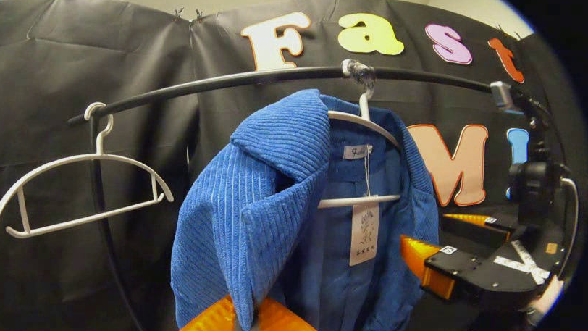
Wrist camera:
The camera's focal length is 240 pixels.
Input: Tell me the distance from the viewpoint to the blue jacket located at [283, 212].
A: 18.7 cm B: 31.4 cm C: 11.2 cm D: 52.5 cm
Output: C
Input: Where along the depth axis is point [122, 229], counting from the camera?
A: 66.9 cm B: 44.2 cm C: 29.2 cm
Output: B
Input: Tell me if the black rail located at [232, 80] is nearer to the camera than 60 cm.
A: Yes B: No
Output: A
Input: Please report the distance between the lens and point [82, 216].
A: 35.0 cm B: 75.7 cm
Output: A
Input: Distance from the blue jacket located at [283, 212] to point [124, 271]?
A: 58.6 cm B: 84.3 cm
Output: A
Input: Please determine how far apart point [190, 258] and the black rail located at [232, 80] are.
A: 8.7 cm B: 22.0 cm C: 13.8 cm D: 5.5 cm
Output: B
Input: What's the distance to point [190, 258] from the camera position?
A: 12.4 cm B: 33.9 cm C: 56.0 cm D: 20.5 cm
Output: A
